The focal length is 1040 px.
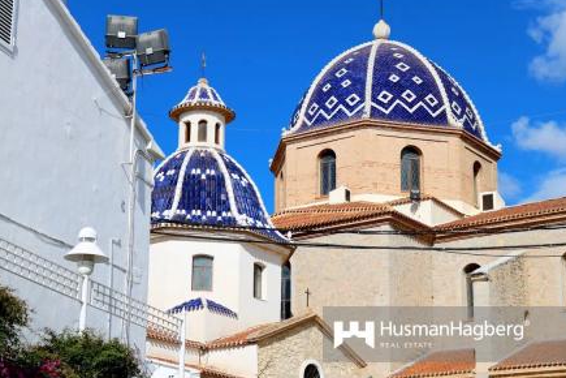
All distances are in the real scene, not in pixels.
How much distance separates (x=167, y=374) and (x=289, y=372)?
4.72 meters

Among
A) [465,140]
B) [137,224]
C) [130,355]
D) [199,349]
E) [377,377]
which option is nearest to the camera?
[130,355]

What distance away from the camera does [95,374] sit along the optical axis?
10377 millimetres

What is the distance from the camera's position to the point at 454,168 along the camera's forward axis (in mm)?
29334

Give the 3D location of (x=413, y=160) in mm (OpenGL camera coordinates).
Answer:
(3697, 794, -29588)

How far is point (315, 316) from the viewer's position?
21796 millimetres

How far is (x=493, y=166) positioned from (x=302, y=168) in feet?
18.9

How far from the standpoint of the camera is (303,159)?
30.4 meters

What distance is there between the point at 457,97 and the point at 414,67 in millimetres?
1571

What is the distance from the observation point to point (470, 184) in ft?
97.6

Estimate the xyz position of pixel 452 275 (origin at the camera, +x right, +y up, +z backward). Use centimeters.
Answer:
(439, -225, -2700)

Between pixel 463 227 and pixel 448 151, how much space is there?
3164 millimetres

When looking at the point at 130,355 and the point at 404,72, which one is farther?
the point at 404,72

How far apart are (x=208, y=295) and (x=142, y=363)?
819 centimetres

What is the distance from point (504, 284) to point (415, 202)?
12.9 feet

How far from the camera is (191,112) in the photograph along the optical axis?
24197mm

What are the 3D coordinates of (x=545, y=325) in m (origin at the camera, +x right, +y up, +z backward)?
(6.29, -3.25, -24.88)

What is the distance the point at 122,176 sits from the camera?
49.4 ft

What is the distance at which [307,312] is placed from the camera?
71.5ft

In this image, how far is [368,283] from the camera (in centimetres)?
2586

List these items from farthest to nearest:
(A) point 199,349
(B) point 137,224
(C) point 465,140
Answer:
(C) point 465,140
(A) point 199,349
(B) point 137,224

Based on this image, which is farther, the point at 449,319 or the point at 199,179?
the point at 449,319

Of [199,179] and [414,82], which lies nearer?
[199,179]
